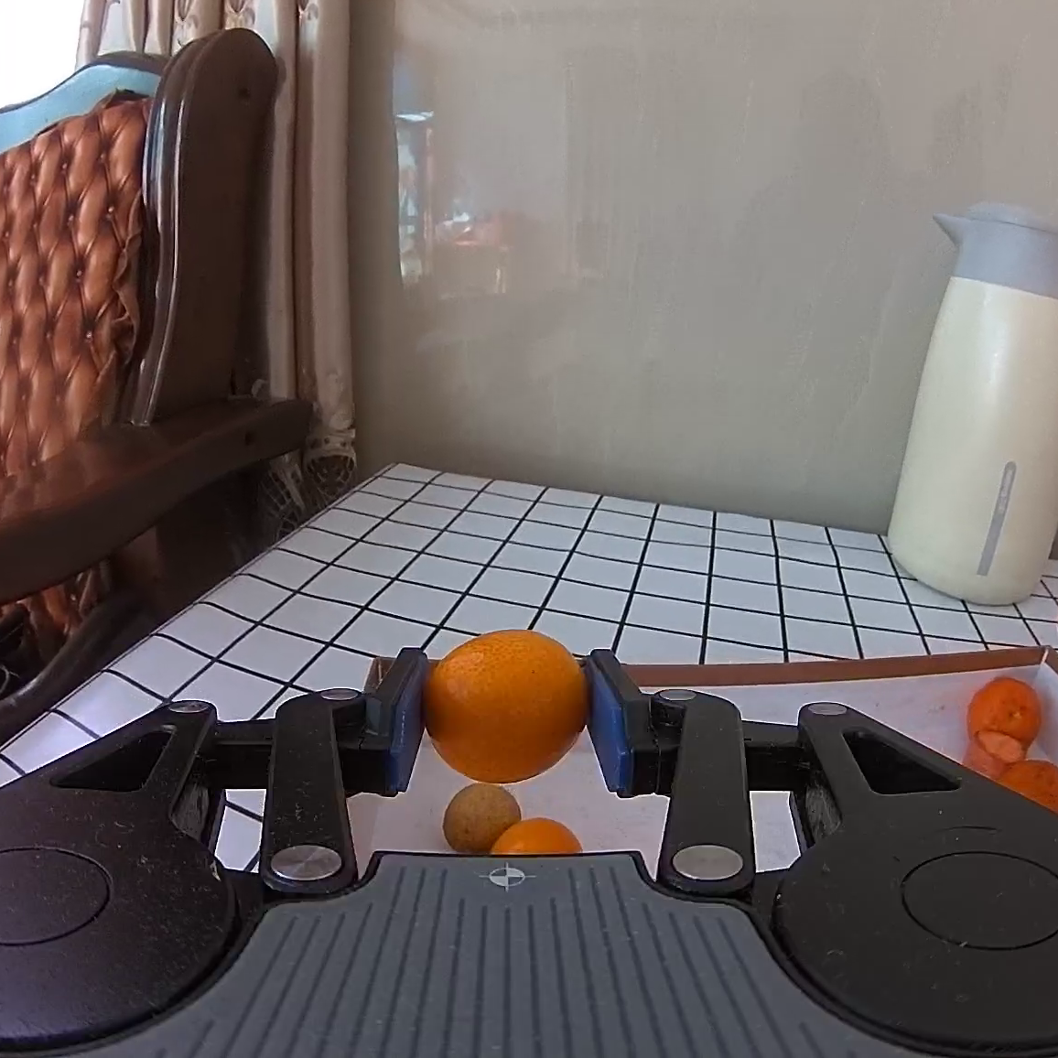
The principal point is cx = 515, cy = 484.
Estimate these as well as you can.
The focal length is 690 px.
Query: Give the cream thermos jug's coordinates in the camera frame, in cm, with axes x right, y down, z forward.
Result: [31.2, -5.9, 35.3]
